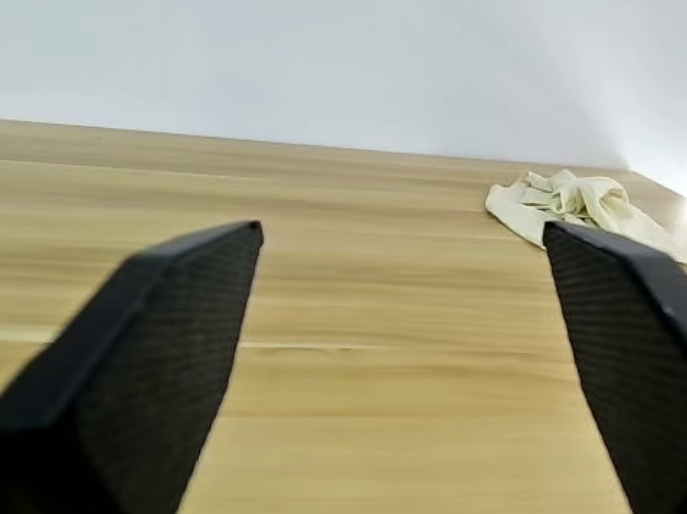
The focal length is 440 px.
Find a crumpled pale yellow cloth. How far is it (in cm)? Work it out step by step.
Pixel: (578, 206)
Edges: (486, 200), (653, 219)
Apparent span = sqrt((653 - 486)^2 + (219 - 200)^2) = 168 px
Actual span ≈ 19.9 cm
Depth = focal length * actual span / apparent span = 440 * 19.9 / 168 = 52.1 cm
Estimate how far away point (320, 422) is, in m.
0.250
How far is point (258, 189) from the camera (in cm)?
52.8
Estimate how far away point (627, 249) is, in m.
0.074
